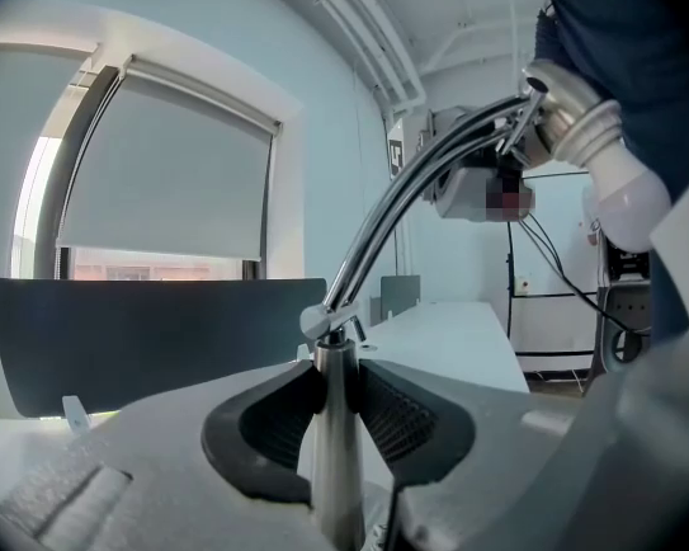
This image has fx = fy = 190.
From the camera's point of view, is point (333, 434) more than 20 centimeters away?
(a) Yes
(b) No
b
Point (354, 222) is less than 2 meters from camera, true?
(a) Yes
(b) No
a
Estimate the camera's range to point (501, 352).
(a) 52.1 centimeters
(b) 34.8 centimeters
a
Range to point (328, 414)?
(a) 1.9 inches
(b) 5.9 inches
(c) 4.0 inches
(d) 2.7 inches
c
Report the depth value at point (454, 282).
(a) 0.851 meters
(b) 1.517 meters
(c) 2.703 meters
b
